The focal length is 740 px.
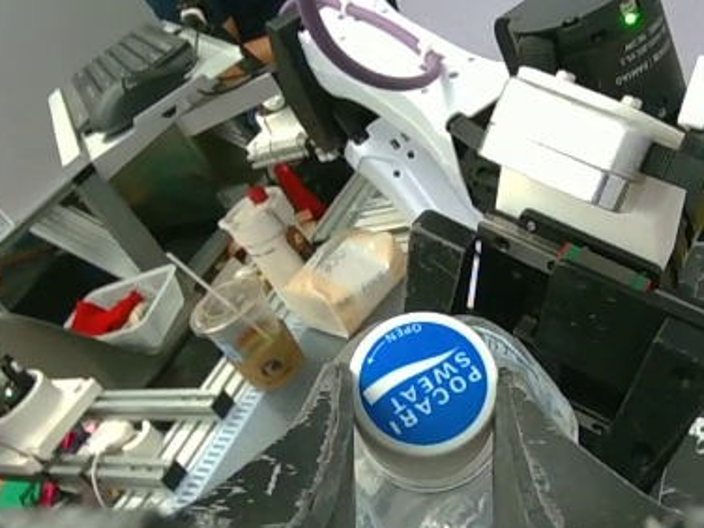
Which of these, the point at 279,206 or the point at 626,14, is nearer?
the point at 626,14

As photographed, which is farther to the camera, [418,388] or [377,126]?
[377,126]

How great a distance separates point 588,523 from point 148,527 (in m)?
0.046

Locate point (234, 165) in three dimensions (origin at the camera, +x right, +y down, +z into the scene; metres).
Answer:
(-0.507, -0.432, 3.348)

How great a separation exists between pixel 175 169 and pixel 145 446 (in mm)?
2339

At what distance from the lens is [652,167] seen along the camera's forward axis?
183 millimetres

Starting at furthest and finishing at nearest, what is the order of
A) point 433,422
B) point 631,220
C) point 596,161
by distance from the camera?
1. point 631,220
2. point 596,161
3. point 433,422

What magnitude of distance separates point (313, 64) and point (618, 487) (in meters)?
0.457

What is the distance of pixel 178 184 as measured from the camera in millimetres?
3176

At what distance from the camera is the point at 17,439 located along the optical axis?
1.021 metres

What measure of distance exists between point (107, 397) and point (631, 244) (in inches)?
38.39

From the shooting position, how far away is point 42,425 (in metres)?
1.032

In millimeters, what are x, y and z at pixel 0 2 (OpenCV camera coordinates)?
(-964, -722, 2179)

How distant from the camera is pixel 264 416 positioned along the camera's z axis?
0.897 m

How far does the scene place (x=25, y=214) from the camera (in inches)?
88.48

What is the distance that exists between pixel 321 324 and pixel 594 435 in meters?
0.726

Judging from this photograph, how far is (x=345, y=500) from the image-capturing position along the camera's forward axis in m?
0.096

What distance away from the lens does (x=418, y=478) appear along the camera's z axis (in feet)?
0.441

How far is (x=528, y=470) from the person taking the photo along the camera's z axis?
0.288 ft

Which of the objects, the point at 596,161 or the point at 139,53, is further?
the point at 139,53

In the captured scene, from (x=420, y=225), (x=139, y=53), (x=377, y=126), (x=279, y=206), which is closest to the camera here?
(x=420, y=225)

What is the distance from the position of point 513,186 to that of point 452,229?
0.083 feet

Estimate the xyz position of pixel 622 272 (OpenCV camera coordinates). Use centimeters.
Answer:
(8.5, 0.3, 22.2)
